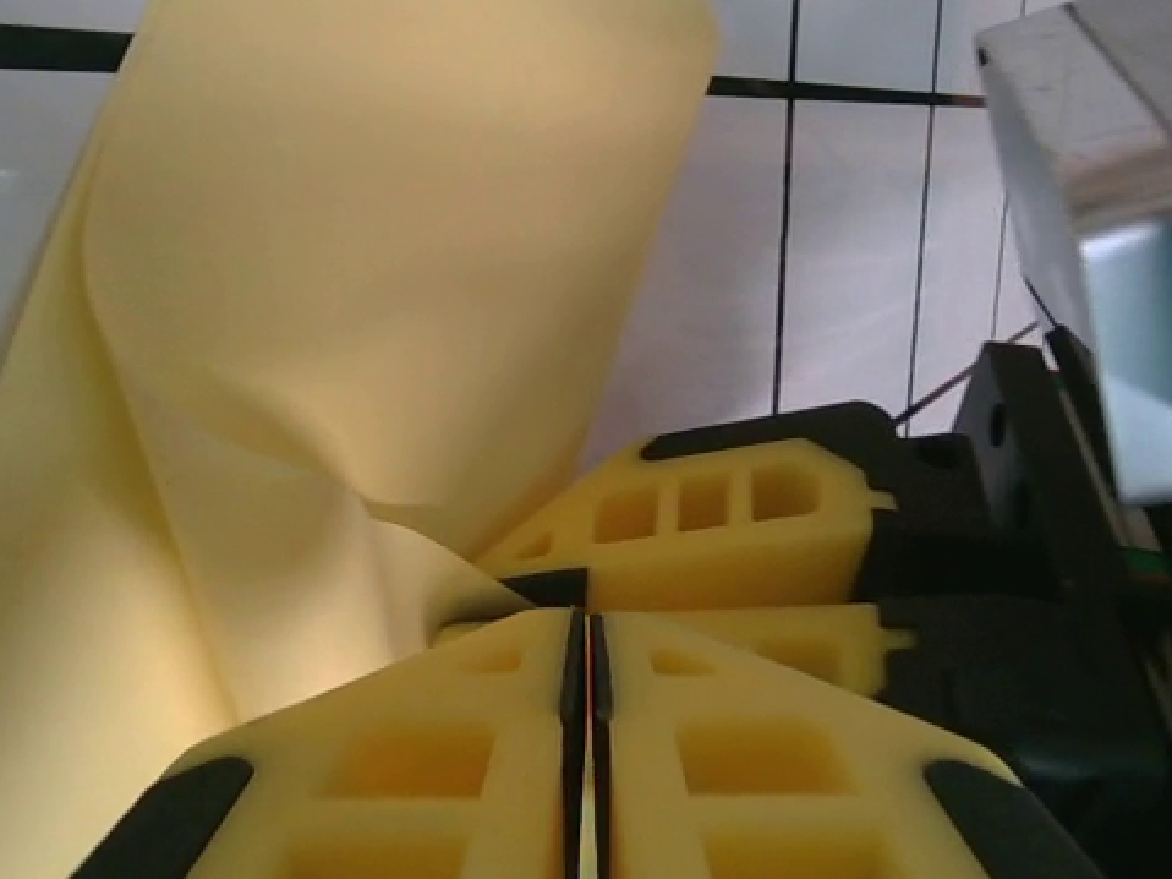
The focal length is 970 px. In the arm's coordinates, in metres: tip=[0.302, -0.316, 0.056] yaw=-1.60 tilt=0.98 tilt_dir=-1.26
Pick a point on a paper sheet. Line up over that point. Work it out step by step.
Paper sheet: pixel (348, 246)
Where the gripper would land: (292, 542)
Gap right in the image: about 0.012 m
Gap up in the image: about 0.035 m
Image right, in the arm's axes = (cos(yaw), sin(yaw)) = (cos(-1.60), sin(-1.60)) = (-0.029, -1.000)
Image up, in the arm's axes = (-sin(yaw), cos(yaw)) = (1.000, -0.029)
Move = gap right * image right + gap up * image up = 0.012 * (-0.029, -1.000) + 0.035 * (1.000, -0.029) = (0.035, -0.013) m
Goal = tip + move = (0.302, -0.316) + (0.035, -0.013) = (0.337, -0.329) m
Length of the move = sqrt(0.035^2 + (-0.013)^2) = 0.037 m
Lined up before the move (within 0.02 m)? 0.037 >= 0.02, so no
